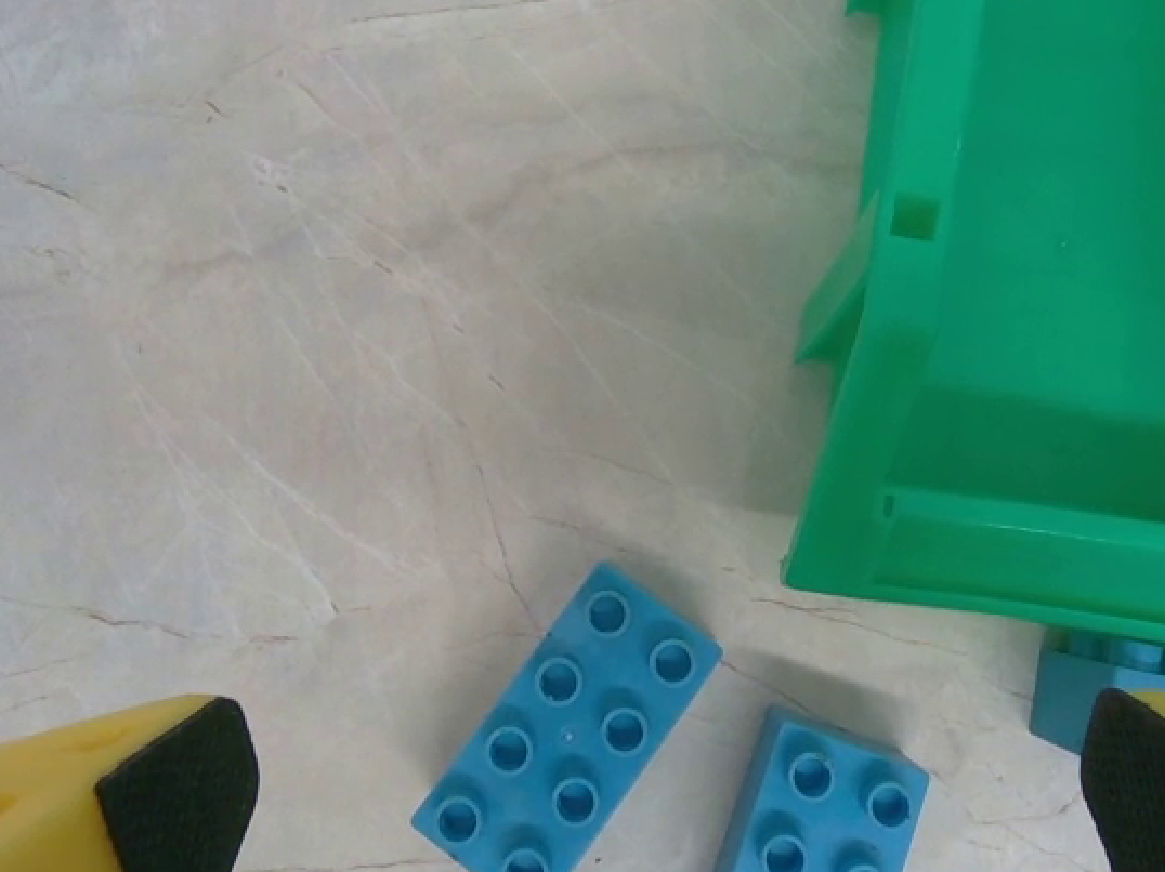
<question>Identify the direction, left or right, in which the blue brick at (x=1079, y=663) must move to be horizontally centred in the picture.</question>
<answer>left</answer>
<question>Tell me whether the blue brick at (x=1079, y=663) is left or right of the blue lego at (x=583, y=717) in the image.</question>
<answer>right</answer>
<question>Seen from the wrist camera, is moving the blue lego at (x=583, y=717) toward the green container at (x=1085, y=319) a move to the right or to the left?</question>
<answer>right</answer>
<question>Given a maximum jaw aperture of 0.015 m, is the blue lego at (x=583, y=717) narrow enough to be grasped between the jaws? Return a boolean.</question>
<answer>false</answer>
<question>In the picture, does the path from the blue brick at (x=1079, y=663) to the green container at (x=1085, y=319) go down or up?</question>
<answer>up</answer>
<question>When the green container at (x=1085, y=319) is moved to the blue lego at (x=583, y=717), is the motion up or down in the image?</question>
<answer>down</answer>
